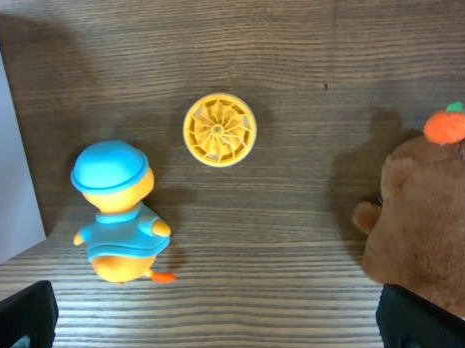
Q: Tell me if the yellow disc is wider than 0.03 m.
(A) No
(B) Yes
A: B
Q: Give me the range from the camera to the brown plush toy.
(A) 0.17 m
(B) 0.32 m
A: A
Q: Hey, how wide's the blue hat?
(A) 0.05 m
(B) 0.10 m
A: A
